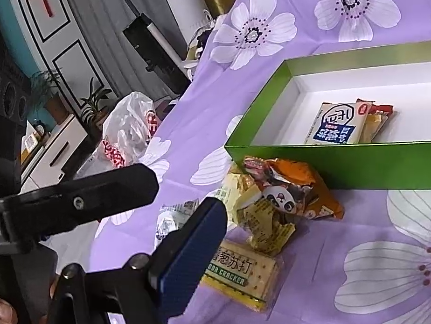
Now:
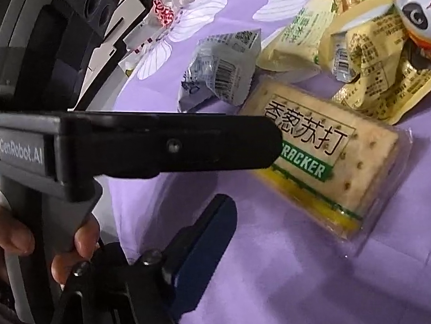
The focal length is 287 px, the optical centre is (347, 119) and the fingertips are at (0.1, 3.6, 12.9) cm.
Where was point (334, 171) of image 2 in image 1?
[248, 281]
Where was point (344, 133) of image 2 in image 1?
[250, 262]
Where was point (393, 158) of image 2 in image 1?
[276, 272]
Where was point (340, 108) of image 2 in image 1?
[247, 249]
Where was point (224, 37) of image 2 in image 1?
[177, 206]
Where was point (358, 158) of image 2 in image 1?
[258, 273]
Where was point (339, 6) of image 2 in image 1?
[241, 185]
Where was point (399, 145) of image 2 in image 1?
[277, 265]
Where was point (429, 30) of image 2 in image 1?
[280, 207]
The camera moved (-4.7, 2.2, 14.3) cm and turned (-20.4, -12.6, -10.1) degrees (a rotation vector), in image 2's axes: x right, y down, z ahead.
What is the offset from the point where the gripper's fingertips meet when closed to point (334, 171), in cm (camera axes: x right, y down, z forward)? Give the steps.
In image 1: (248, 281)
Lens distortion: too large to triangulate
Depth ≈ 13.0 cm
Right of the camera = (x - centre x) * depth / focal length = (334 - 347) * 13.0 / 287 = -0.6 cm
Down from the camera = (y - centre y) * depth / focal length = (171 - 119) * 13.0 / 287 = 2.4 cm
Offset = (right, down, depth) - fingertips = (-0.6, 2.4, 13.0) - (0.1, 3.6, 12.9) = (-0.7, -1.2, 0.1) cm
Between the fingers? maybe
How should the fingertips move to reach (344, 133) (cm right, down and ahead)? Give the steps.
In image 1: (250, 262)
Lens distortion: too large to triangulate
Depth ≈ 13.7 cm
Right of the camera = (x - centre x) * depth / focal length = (344 - 347) * 13.7 / 287 = -0.1 cm
Down from the camera = (y - centre y) * depth / focal length = (133 - 119) * 13.7 / 287 = 0.7 cm
Offset = (right, down, depth) - fingertips = (-0.1, 0.7, 13.7) - (0.1, 3.6, 12.9) = (-0.2, -2.9, 0.8) cm
Between the fingers? no
